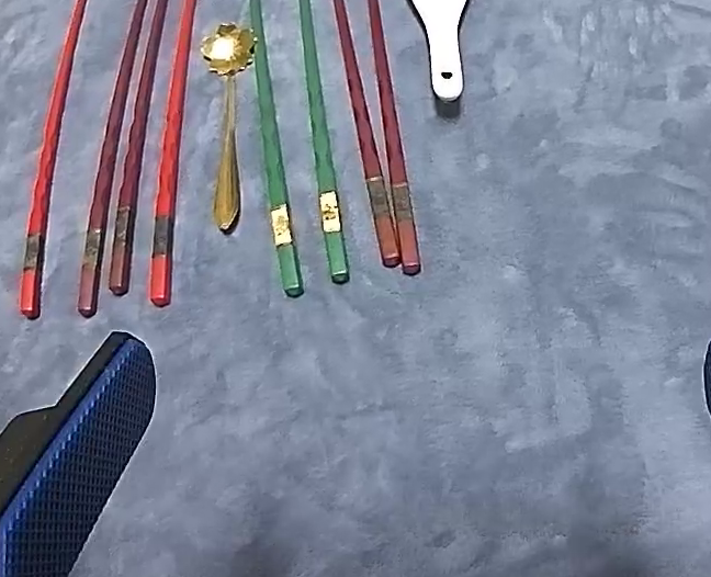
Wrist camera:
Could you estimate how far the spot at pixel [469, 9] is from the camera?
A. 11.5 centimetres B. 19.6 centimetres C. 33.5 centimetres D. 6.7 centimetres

C

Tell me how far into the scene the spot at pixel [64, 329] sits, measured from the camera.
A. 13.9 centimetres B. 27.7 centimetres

B

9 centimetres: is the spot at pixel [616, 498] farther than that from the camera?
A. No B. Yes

B

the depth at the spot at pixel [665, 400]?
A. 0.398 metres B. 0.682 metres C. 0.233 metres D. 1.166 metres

C

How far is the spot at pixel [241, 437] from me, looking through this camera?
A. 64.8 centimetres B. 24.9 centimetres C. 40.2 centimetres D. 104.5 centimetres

B

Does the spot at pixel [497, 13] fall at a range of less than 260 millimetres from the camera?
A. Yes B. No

B

